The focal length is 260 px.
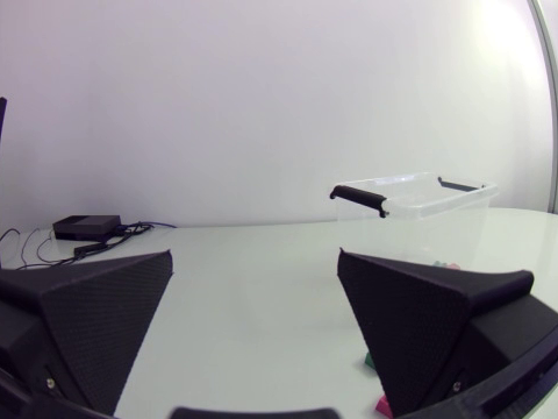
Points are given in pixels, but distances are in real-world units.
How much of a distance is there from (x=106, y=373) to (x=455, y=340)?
8.8cm

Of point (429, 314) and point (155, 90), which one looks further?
point (155, 90)

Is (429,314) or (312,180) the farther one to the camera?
(312,180)

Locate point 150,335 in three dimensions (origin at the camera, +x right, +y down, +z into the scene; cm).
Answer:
(-18.0, 18.8, 31.8)

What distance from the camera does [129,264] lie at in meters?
0.07

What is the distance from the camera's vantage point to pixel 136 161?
75.5 centimetres

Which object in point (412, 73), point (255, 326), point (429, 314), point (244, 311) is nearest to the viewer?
point (429, 314)

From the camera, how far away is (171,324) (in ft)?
1.16

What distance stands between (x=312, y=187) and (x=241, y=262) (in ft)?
1.14

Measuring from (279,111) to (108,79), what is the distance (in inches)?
23.44

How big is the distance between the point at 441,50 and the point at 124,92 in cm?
110.5

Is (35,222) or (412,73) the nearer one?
(412,73)

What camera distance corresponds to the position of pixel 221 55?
67.6cm

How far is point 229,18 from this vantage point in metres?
0.64

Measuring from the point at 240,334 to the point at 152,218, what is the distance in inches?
24.26

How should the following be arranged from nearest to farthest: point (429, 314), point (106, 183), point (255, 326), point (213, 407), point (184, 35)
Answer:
1. point (429, 314)
2. point (213, 407)
3. point (255, 326)
4. point (184, 35)
5. point (106, 183)

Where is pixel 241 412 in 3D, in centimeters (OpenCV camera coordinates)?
(-3.2, 20.9, 20.9)

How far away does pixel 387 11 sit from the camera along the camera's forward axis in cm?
63.9

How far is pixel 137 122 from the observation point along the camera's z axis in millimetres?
721

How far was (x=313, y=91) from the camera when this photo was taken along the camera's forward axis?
0.72 meters

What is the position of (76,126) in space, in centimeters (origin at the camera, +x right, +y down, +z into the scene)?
(-72.8, -29.1, 70.9)

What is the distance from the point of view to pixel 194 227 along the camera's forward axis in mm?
812

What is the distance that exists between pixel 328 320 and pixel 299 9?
82.1 centimetres
